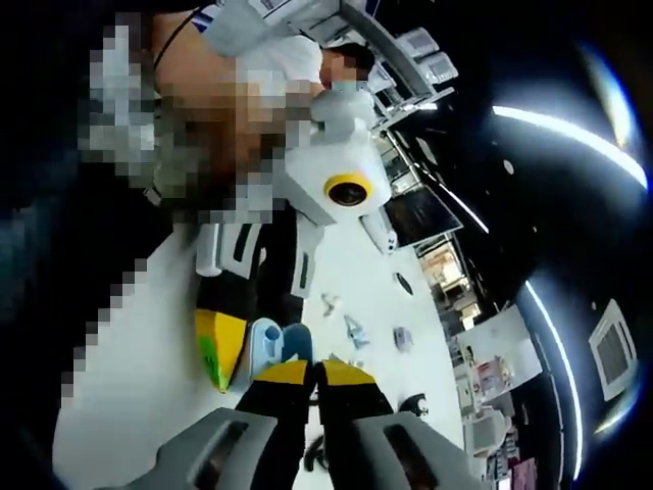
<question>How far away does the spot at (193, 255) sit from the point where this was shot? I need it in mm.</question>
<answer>about 138 millimeters</answer>
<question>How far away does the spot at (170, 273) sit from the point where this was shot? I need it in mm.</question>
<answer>about 118 millimeters</answer>
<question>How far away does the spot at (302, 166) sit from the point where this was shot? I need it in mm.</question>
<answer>about 108 millimeters</answer>
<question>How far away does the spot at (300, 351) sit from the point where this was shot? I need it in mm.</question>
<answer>about 120 millimeters</answer>
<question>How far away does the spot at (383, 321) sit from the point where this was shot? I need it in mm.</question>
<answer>about 364 millimeters</answer>
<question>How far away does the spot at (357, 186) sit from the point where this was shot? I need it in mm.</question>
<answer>about 117 millimeters</answer>
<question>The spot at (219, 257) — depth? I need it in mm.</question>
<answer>about 103 millimeters</answer>
